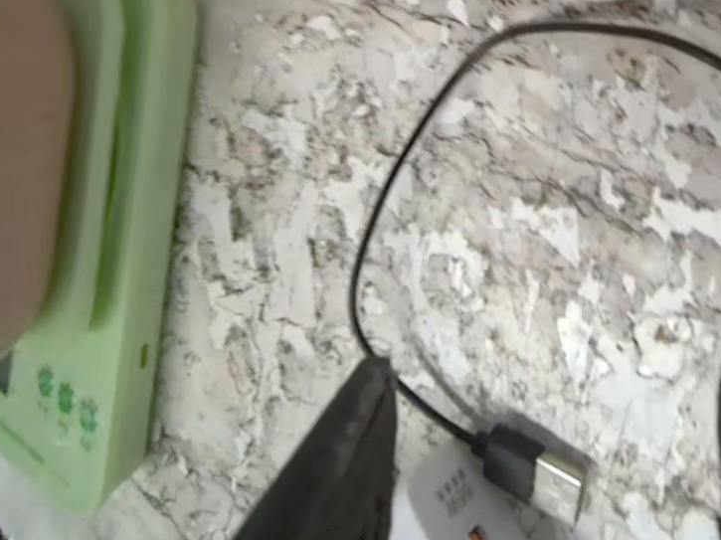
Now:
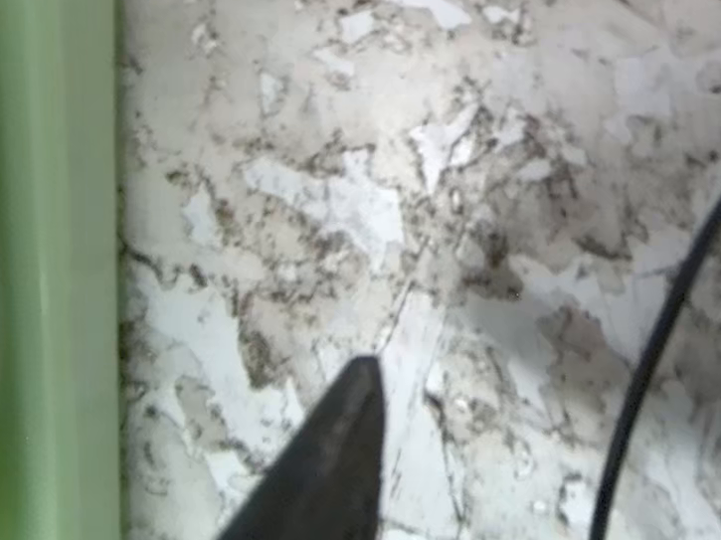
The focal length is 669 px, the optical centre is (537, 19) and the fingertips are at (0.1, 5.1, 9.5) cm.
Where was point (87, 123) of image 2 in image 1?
[175, 86]
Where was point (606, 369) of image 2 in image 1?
[384, 218]
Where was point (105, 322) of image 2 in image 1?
[169, 203]
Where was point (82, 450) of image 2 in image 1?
[143, 268]
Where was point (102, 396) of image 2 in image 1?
[160, 244]
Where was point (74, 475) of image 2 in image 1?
[137, 280]
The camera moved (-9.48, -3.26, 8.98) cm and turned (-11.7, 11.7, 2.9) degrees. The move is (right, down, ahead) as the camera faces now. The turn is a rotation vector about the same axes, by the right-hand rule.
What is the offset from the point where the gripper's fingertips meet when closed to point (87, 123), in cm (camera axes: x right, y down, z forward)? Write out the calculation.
In image 1: (175, 86)
Lens distortion: small
Corrected for the turn = (175, 86) rotated by (11.7, -11.7, -2.9) degrees = (-24, -27)
Parallax in y = -27 - 123 = -150 px
Pixels from centre = -27 - 19 = -46 px
Depth = (focal length · move down - pixels from centre · move ahead) / parallax = (669 · (-3.26) - (-46) · 8.98) / (-150) = (-2180.94 - (-413.08)) / (-150) = -1767.86 / (-150) = 11.8 cm
Right of the camera = (x - centre x) · depth / focal length = (87 - 537) · 11.8 / 669 = -7.9 cm
Down from the camera = (y - centre y) · depth / focal length = (123 - 19) · 11.8 / 669 = 1.8 cm
Offset = (right, down, depth) - fingertips = (-7.9, 1.8, 11.8) - (0.1, 5.1, 9.5) = (-8.0, -3.3, 2.3) cm
If I closed now, would that point be between the fingertips? no
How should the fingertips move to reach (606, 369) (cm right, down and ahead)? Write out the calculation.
In image 1: (384, 218)
Lens distortion: small
Corrected for the turn = (384, 218) rotated by (11.7, -11.7, -2.9) degrees = (248, 95)
Parallax in x = 248 - 606 = -358 px
Pixels from centre = 248 - 537 = -289 px
Depth = (focal length · move right - pixels from centre · move ahead) / parallax = (669 · (-9.48) - (-289) · 8.98) / (-358) = (-6342.12 - (-2595.22)) / (-358) = -3746.9 / (-358) = 10.5 cm
Right of the camera ≈ 1.1 cm
Down from the camera ≈ 5.1 cm
Offset = (right, down, depth) - fingertips = (1.1, 5.1, 10.5) - (0.1, 5.1, 9.5) = (1.0, 0.0, 1.0) cm
If I closed now, would that point be between the fingertips? maybe
